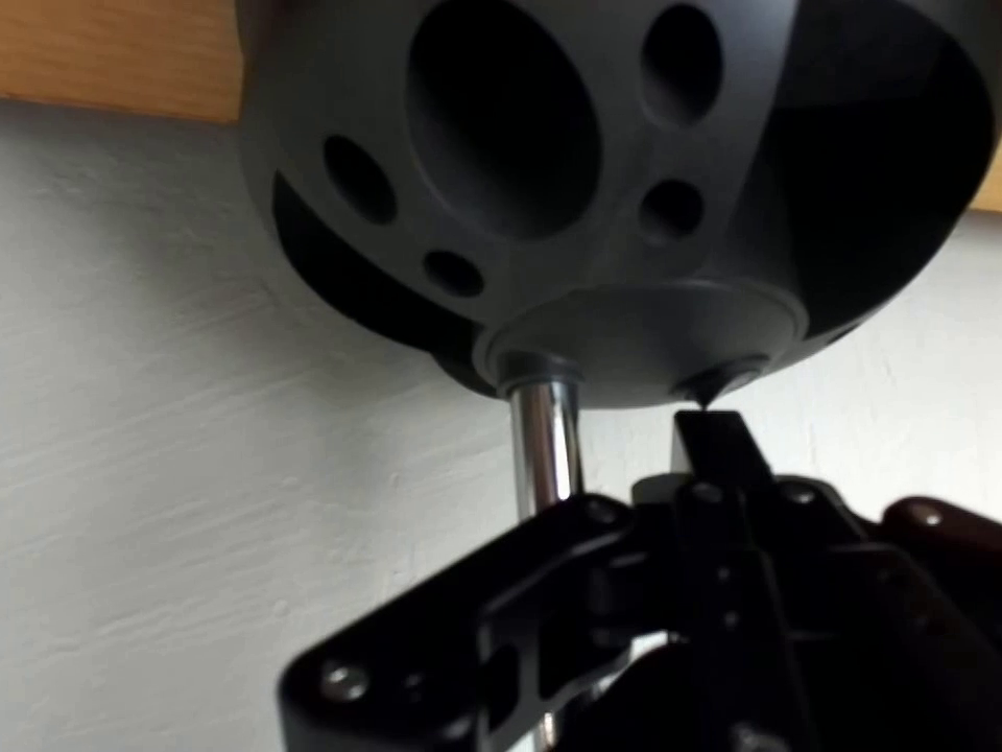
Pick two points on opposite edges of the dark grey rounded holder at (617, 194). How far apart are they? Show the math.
Actual span ≈ 15.1 cm
Opposite edges: (257, 203), (968, 203)
Span in the image = 968 - 257 = 711 px
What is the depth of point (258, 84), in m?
0.133
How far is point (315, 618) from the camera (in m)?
0.211
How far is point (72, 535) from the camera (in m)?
0.202
